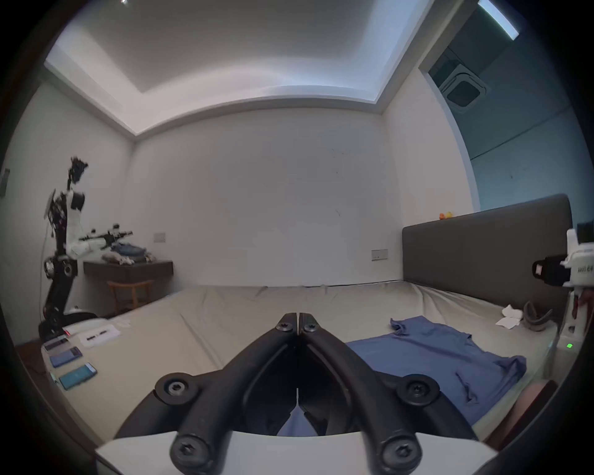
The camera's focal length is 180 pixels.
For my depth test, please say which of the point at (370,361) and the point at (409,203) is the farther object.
the point at (409,203)

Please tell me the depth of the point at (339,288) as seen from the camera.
1.37 m

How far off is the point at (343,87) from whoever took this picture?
1.48 m

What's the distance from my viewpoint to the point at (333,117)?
1.58 m

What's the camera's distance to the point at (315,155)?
1.55 m

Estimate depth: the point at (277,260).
1.51 m

